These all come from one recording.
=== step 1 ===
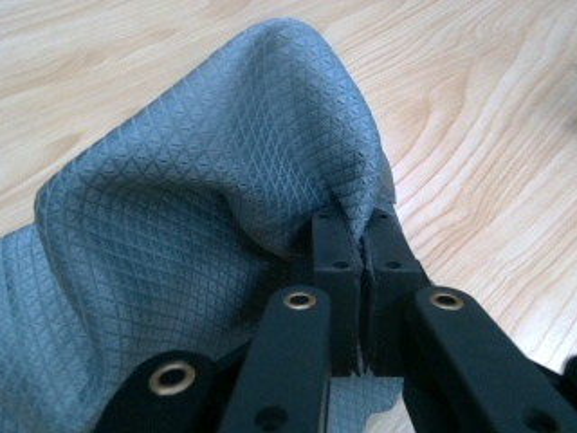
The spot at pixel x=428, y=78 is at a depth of 26.3 centimeters.
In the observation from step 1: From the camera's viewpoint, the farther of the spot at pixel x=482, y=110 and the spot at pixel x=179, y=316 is the spot at pixel x=482, y=110.
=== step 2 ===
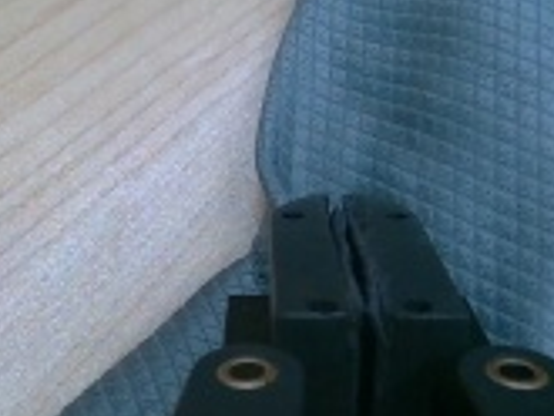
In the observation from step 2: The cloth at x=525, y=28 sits 10.4 centimeters from the camera.
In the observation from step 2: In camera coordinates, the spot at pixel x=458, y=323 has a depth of 7.5 centimeters.
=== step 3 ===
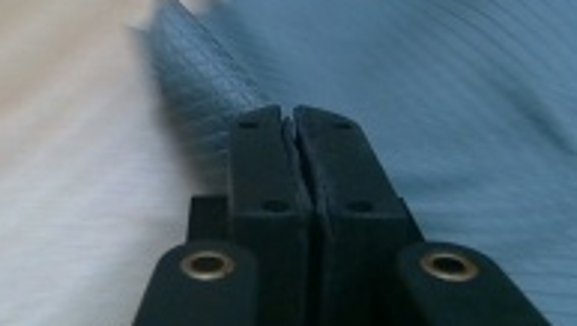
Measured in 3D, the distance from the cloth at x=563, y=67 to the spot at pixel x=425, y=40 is 2.7 centimeters.
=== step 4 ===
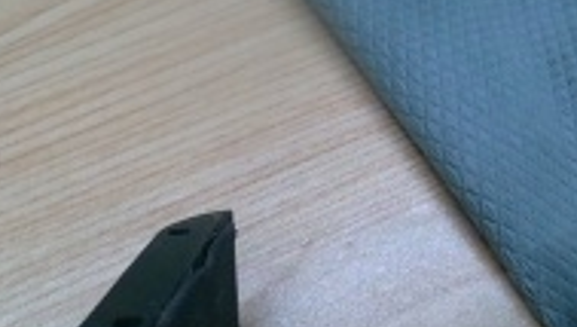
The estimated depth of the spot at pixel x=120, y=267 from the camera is 11.5 centimeters.
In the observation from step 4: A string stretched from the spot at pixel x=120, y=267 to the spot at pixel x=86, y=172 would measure 2.2 centimeters.
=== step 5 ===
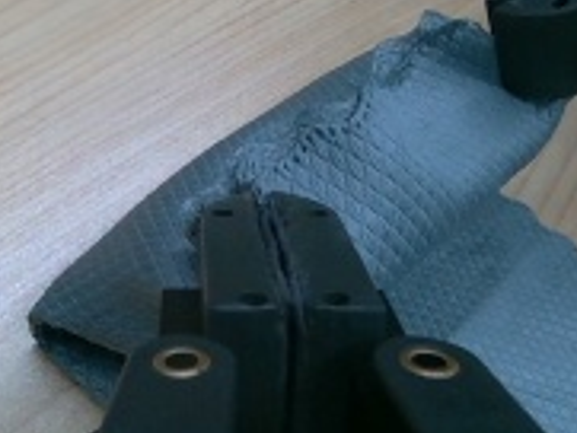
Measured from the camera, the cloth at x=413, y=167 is 11.8 centimeters away.
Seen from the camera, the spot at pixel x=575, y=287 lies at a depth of 18.9 centimeters.
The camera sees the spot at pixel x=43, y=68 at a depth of 17.8 centimeters.
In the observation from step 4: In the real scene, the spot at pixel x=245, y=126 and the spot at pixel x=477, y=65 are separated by 4.8 centimeters, point to point.
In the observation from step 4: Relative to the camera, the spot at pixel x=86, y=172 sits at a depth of 12.8 centimeters.
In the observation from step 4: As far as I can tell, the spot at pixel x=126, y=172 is 12.7 centimeters from the camera.
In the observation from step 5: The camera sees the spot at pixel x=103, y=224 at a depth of 16.0 centimeters.
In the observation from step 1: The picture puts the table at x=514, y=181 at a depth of 21.3 centimeters.
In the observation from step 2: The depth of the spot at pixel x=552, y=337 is 9.3 centimeters.
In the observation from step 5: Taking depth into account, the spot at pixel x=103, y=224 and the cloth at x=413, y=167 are 7.7 centimeters apart.
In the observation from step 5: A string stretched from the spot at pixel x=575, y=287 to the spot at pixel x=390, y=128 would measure 9.4 centimeters.
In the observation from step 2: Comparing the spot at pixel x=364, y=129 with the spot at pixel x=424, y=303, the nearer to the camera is the spot at pixel x=424, y=303.
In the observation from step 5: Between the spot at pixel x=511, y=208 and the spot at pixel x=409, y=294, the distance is 4.4 centimeters.
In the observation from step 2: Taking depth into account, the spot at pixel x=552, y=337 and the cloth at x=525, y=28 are 4.4 centimeters apart.
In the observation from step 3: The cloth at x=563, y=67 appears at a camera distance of 12.4 centimeters.
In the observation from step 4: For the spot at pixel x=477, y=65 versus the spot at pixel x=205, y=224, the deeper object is the spot at pixel x=477, y=65.
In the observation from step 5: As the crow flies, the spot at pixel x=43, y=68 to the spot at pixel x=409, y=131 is 10.6 centimeters.
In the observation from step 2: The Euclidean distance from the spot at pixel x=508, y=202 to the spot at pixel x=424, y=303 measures 2.7 centimeters.
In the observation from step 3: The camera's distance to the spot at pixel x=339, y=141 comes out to 9.6 centimeters.
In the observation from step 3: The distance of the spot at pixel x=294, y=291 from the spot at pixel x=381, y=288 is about 1.0 centimeters.
